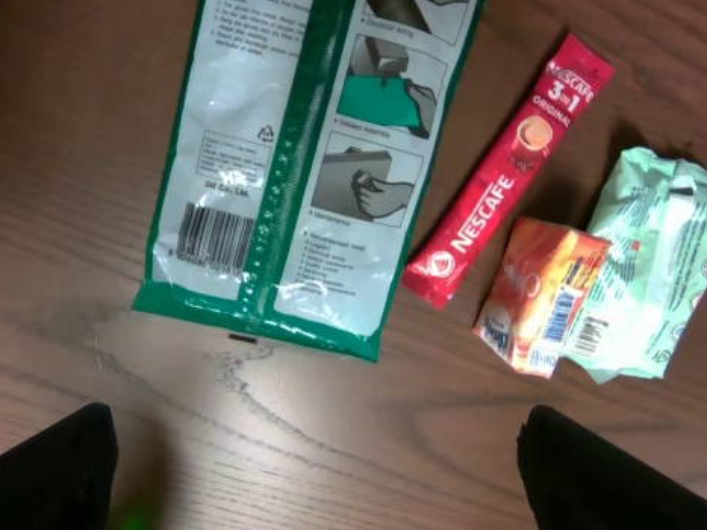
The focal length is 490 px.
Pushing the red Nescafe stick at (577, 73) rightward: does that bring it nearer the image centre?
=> no
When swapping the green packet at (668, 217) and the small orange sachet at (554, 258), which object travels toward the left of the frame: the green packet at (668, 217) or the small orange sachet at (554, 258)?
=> the green packet
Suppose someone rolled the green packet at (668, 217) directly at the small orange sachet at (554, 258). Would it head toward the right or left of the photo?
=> left
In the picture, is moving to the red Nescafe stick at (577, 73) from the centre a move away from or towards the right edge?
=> towards
